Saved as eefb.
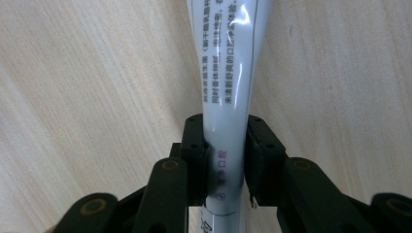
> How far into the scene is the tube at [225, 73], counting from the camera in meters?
0.066
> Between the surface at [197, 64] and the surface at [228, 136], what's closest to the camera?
surface at [228, 136]
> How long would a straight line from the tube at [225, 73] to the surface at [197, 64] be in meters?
0.038
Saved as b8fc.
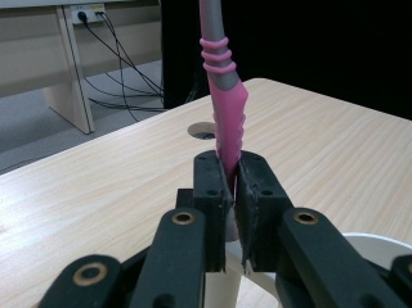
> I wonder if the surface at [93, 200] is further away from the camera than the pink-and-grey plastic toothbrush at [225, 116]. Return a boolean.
True
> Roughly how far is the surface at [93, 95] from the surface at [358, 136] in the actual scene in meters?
1.836
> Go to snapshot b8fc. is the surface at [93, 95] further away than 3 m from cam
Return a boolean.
False
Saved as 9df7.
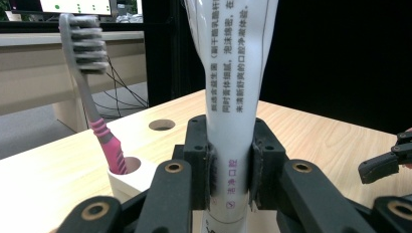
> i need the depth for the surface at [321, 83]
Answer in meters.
0.977
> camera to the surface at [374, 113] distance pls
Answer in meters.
0.880
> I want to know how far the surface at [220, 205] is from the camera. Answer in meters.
0.088
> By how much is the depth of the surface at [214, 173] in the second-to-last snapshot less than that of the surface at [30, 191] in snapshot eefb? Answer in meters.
0.029
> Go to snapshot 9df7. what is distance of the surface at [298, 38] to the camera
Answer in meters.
0.985
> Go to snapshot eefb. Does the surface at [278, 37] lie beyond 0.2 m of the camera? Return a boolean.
False
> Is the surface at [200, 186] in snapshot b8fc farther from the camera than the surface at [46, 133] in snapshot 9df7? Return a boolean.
False
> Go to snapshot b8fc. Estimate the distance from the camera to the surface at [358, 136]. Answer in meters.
0.380
